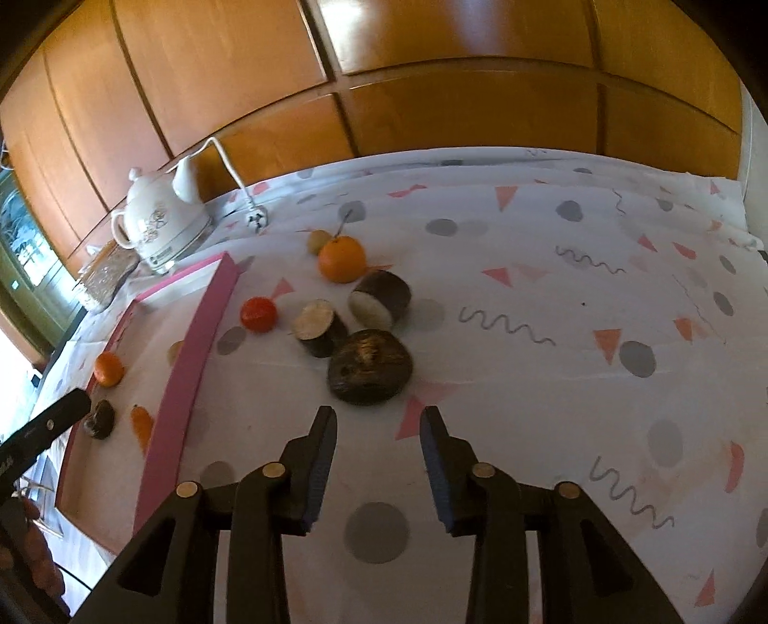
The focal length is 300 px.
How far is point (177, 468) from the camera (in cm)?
15.2
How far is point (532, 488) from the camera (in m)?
0.072
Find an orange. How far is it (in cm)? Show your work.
Pixel: (342, 263)
Opposite edges: (318, 259), (366, 259)
Apparent size = 366 - 318 = 48 px
Real size: about 3.9 cm
Distance = focal length * real size / apparent size = 300 * 3.9 / 48 = 24.4 cm
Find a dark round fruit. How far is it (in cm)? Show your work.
Pixel: (372, 365)
Opposite edges: (339, 398), (398, 339)
Apparent size = sqrt((398 - 339)^2 + (398 - 339)^2) = 83 px
Real size: about 4.6 cm
Distance = focal length * real size / apparent size = 300 * 4.6 / 83 = 16.6 cm
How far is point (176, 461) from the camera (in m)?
0.153
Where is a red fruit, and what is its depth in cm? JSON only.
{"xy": [257, 313], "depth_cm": 21.3}
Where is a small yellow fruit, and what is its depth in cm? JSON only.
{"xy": [318, 237], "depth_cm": 26.7}
